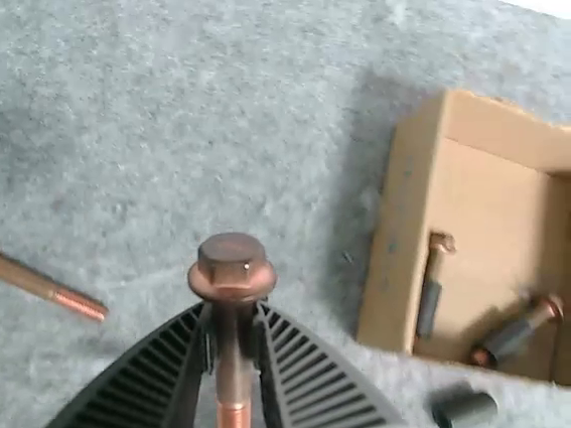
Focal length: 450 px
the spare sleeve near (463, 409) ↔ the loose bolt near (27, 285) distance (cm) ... 25.6
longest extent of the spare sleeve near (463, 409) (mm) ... 37
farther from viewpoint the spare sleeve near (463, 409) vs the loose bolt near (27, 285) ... spare sleeve
